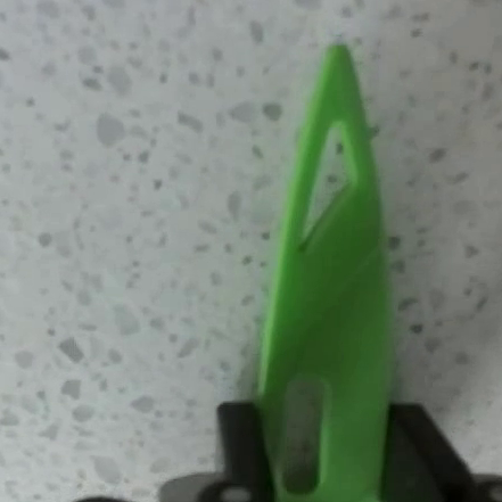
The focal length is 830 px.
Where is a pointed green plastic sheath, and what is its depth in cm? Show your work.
Position in the image: (328, 318)
Opposite edges: (271, 296), (389, 306)
Size in pixels = √((389 − 271)² + (306 − 296)²) = 118 px
True size ≈ 2.3 cm
Depth = focal length × true size / size in pixels = 830 × 2.3 / 118 = 16.2 cm
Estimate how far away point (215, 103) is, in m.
0.15
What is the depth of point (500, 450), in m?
0.18
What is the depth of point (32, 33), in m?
0.14
